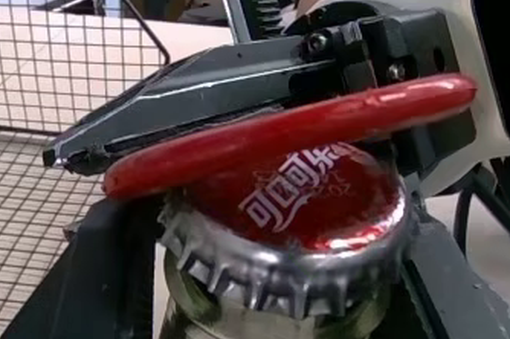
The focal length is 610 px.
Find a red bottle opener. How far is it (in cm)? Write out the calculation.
Pixel: (379, 112)
Opposite edges: (105, 180), (475, 87)
Size in the image = sqrt((475 - 105)^2 + (180 - 87)^2) = 382 px
Real size: about 4.8 cm
Depth = focal length * real size / size in the image = 610 * 4.8 / 382 = 7.7 cm
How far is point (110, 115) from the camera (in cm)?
8.5
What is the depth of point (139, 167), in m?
0.076
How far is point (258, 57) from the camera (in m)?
0.117
